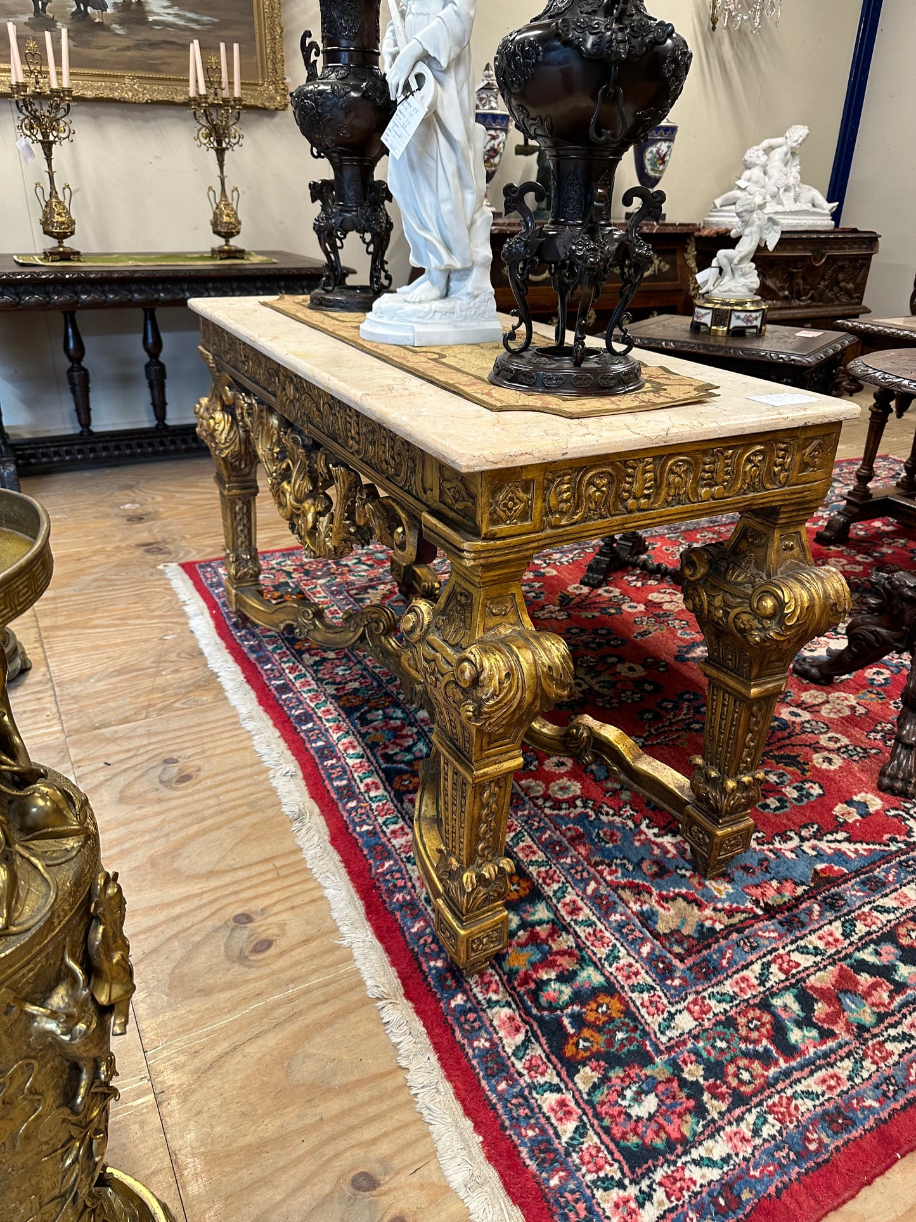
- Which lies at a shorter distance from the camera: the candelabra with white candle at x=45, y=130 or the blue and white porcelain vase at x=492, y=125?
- the candelabra with white candle
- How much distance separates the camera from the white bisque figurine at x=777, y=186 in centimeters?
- 364 centimeters
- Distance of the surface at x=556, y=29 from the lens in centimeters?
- 127 centimeters
